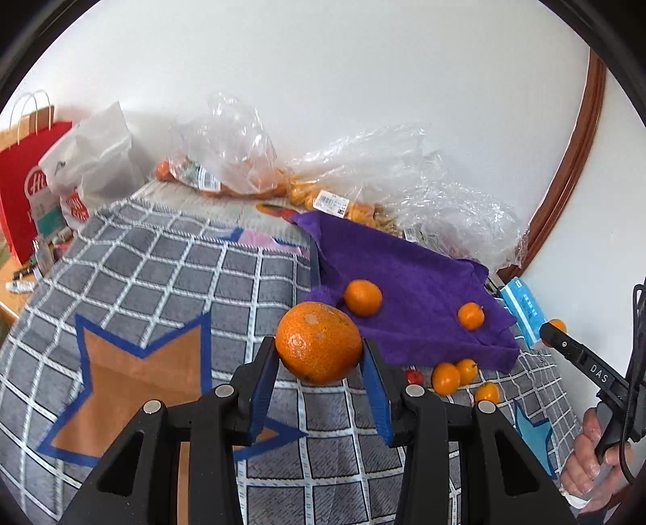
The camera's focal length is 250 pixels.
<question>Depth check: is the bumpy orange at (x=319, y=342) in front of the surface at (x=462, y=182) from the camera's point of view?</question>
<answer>Yes</answer>
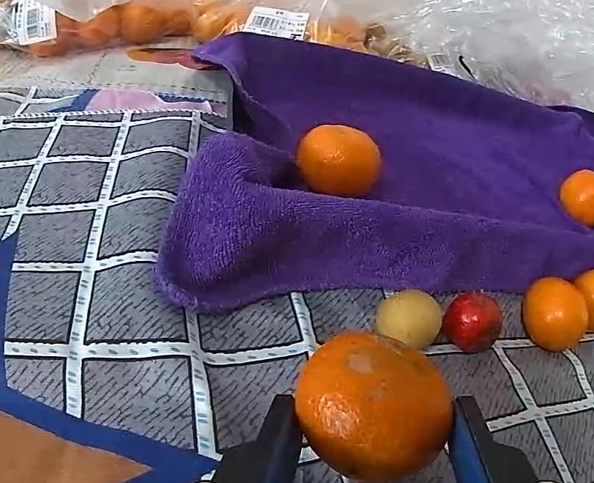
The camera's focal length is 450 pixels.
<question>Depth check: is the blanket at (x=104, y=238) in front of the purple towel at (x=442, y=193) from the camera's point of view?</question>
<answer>Yes</answer>
